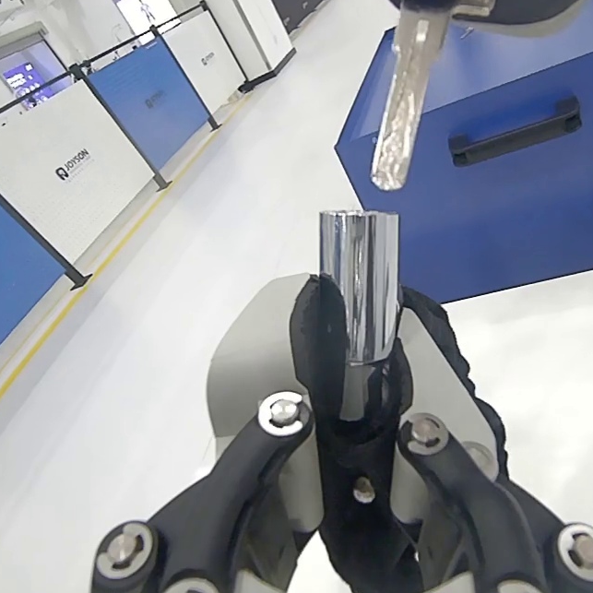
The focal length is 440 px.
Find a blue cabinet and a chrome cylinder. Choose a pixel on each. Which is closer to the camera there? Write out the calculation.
Blue cabinet: at (534, 139), depth: about 47.0 cm
Chrome cylinder: at (357, 287), depth: about 11.0 cm
Depths: 11.0 < 47.0
Answer: chrome cylinder
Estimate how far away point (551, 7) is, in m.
0.08
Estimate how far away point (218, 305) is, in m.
2.10
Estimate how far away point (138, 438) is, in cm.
163.9
